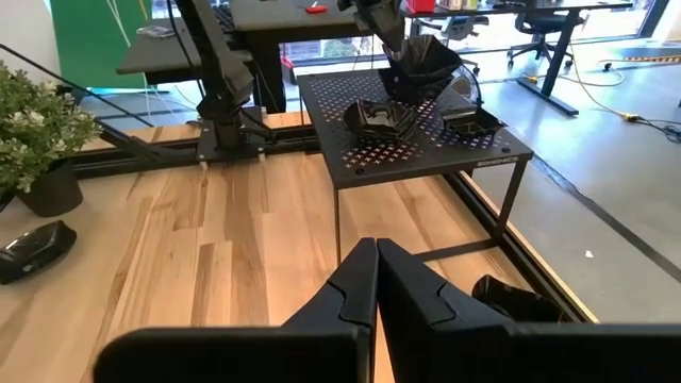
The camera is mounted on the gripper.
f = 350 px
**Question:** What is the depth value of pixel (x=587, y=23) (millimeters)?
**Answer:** 3875 millimeters

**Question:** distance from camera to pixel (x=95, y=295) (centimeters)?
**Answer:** 42 centimeters

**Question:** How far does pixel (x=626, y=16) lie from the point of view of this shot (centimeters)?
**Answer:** 388 centimeters

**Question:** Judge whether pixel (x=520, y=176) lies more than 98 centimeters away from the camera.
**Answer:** no

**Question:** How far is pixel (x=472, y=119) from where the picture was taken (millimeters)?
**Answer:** 434 millimeters

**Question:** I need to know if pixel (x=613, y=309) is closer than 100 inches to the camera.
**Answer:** yes

